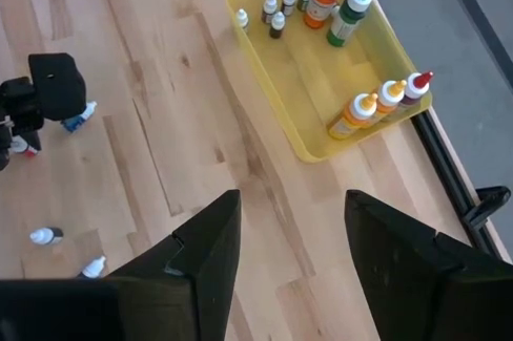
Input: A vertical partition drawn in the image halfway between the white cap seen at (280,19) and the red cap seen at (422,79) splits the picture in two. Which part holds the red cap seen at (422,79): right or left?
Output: right
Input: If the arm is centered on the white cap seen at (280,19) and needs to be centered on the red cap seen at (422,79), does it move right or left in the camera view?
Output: right
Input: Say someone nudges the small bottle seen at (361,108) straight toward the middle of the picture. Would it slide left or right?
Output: left
